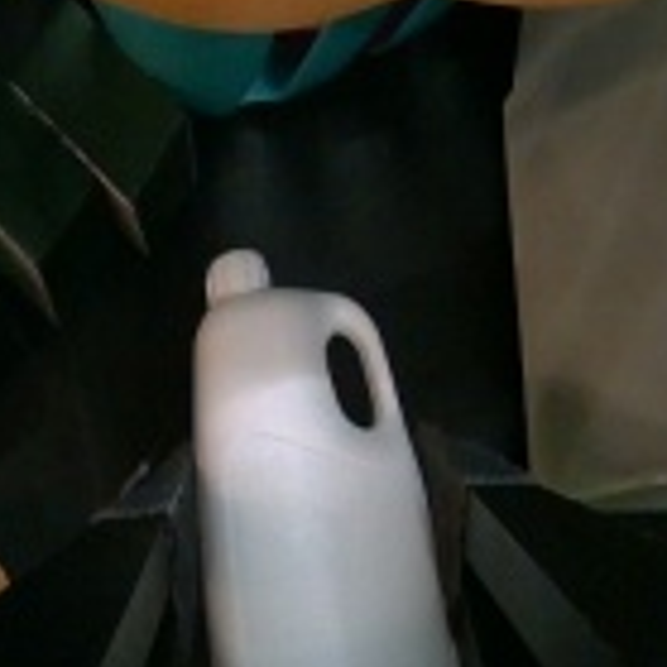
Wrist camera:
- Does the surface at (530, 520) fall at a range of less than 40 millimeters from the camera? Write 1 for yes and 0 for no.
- 0
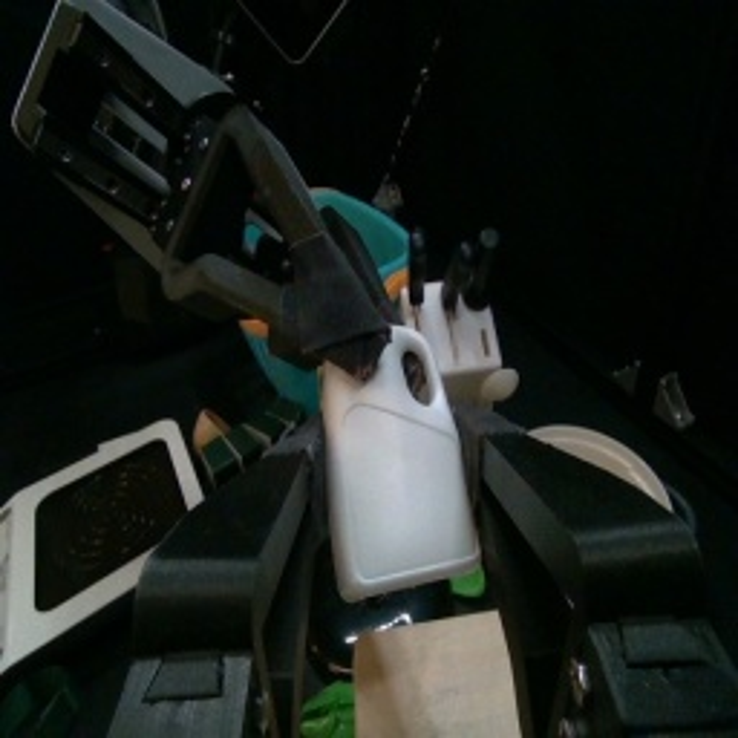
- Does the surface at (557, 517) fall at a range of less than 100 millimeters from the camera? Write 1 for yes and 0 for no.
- 1
